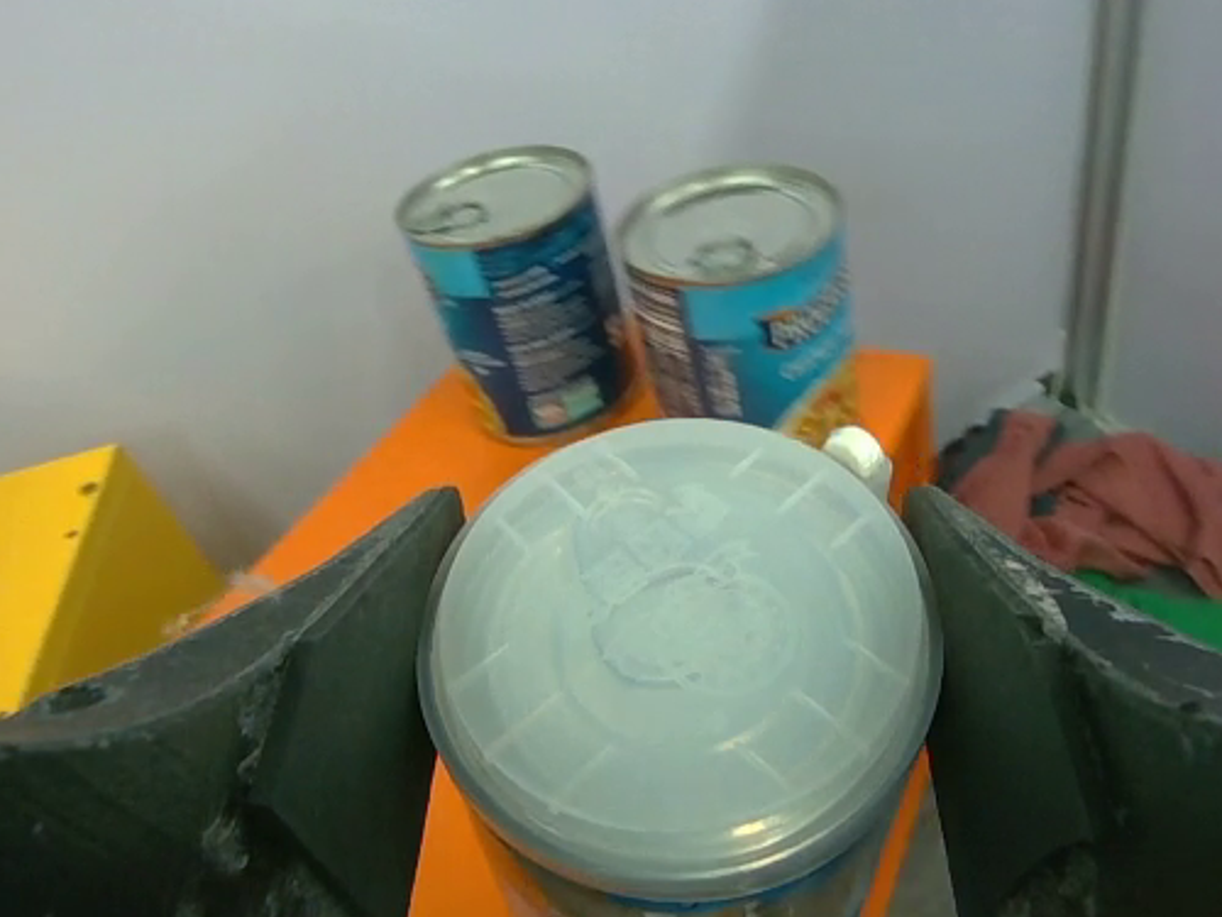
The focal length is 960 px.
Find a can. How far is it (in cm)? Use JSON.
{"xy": [736, 255], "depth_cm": 34.4}
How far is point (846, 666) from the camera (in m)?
0.114
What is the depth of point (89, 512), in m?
0.458
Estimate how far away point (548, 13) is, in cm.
54.0
